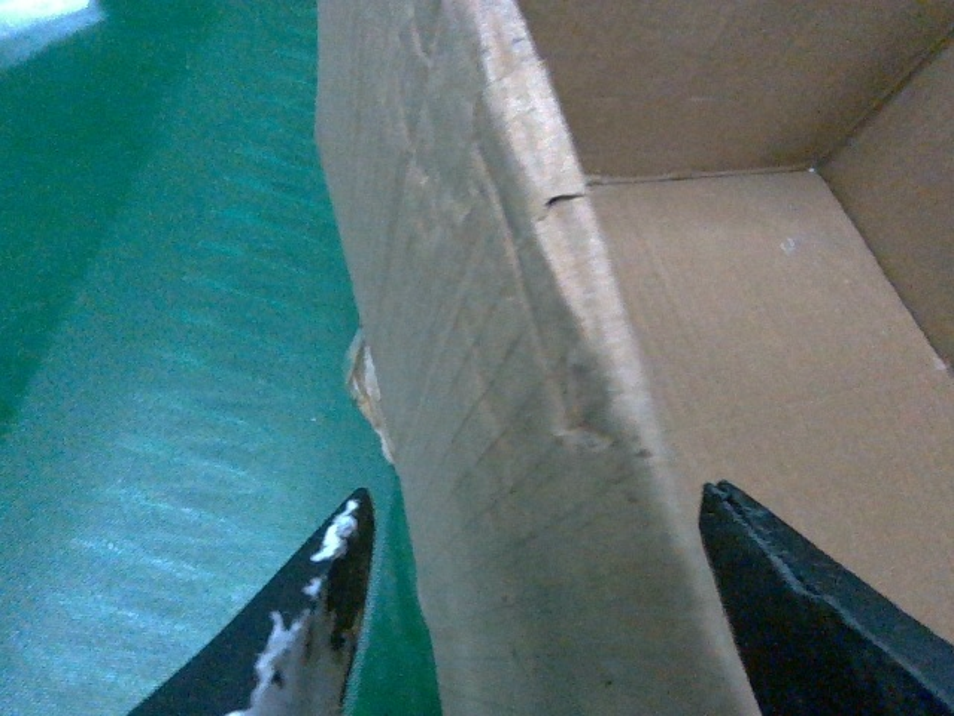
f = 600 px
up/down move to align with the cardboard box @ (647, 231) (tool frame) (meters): down: 0.029
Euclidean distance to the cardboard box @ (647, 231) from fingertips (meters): 0.258
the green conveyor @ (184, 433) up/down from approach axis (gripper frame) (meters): down: 0.071
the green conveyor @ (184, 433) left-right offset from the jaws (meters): left: 0.128
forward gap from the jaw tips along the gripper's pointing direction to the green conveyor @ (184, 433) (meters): 0.118
